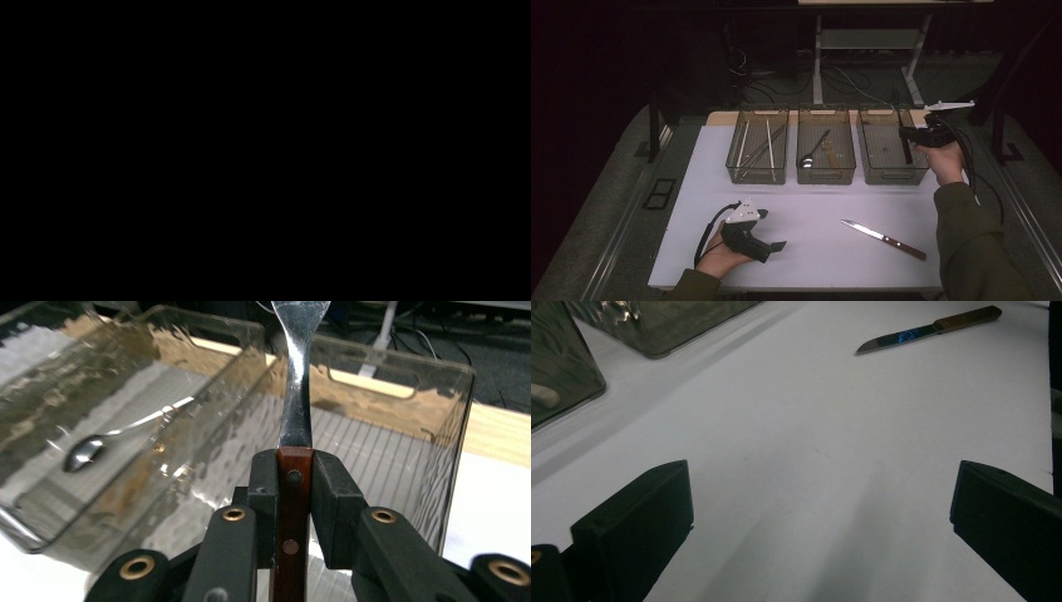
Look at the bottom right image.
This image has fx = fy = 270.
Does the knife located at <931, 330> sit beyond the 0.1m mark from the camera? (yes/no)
Yes.
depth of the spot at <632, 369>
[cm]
18.6cm.
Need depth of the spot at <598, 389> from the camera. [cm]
16.6cm.
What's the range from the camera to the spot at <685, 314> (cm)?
19.2cm.
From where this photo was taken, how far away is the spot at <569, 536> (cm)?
11.8cm.
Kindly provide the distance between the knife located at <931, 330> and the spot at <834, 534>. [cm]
23.4cm.
